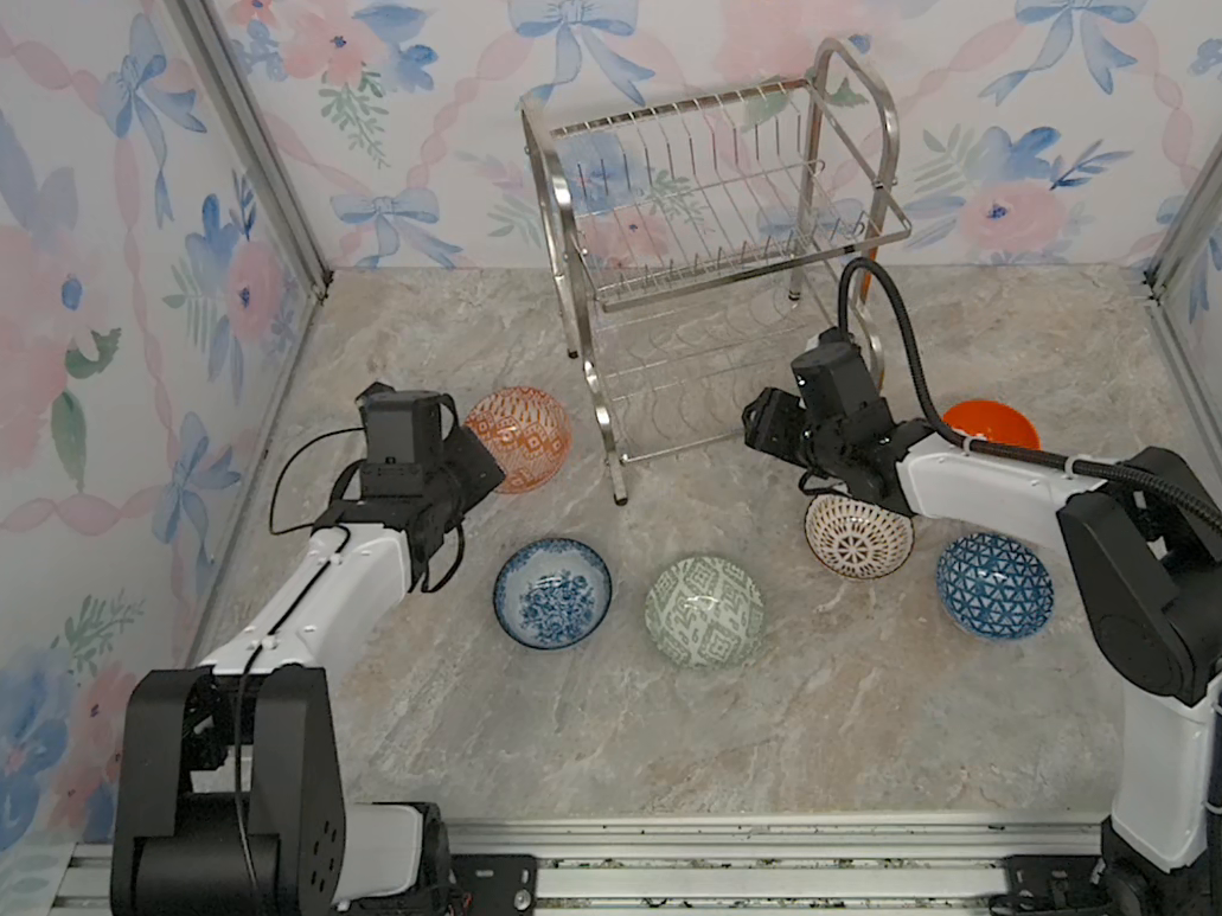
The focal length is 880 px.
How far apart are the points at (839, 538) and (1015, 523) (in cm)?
35.6
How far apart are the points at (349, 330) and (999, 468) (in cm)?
86.7
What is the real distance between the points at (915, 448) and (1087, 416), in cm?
47.2
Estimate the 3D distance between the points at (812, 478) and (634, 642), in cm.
24.8
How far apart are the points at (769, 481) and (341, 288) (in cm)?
65.6
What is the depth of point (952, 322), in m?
1.175
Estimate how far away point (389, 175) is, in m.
1.136
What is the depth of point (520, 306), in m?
1.197
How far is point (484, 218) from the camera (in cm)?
119.5
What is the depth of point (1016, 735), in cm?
84.8
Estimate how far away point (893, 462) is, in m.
0.714
